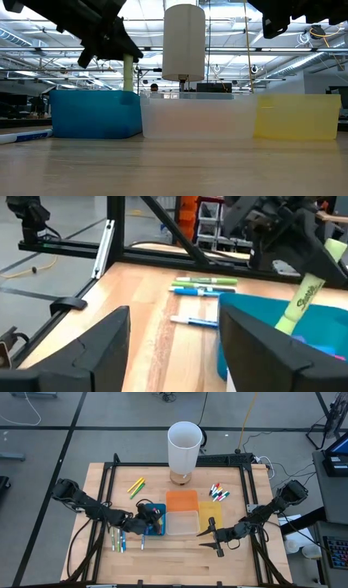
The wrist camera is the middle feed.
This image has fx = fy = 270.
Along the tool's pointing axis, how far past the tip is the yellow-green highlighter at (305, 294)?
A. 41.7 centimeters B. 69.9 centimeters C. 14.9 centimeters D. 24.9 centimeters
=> C.
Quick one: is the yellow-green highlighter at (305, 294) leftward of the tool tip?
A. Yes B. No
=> B.
